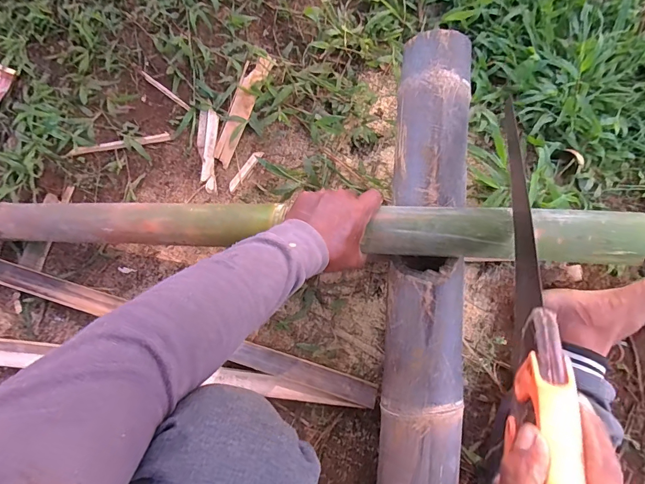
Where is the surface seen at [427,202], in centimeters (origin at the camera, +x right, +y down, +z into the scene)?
(13.4, -5.0, 50.1)

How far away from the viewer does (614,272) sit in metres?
0.625

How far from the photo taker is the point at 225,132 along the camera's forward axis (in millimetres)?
684

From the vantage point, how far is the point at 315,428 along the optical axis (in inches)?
22.86

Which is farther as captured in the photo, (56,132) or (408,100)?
(56,132)

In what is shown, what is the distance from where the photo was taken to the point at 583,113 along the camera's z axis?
652 mm

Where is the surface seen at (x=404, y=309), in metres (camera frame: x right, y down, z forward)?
(0.102, 0.084, 0.490)

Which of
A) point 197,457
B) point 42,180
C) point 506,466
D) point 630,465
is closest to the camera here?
point 197,457

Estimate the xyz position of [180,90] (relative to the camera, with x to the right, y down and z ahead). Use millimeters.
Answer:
(-259, -275, 705)

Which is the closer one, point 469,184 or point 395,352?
point 395,352

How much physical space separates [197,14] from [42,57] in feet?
0.975

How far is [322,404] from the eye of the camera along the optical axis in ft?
1.858

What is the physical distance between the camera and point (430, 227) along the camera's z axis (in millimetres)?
461

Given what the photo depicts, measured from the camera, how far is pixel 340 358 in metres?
0.600

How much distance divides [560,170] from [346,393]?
49.5 centimetres

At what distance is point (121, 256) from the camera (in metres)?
0.638

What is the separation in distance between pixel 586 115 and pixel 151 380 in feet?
2.419

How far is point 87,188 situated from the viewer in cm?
66.1

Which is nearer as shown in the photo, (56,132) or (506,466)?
(506,466)

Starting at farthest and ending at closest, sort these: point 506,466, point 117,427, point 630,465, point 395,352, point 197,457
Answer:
point 630,465 > point 395,352 > point 506,466 > point 197,457 > point 117,427

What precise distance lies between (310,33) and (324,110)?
0.168 metres

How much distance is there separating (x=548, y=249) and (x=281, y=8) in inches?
24.39

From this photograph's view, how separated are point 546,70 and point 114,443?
78.8 centimetres
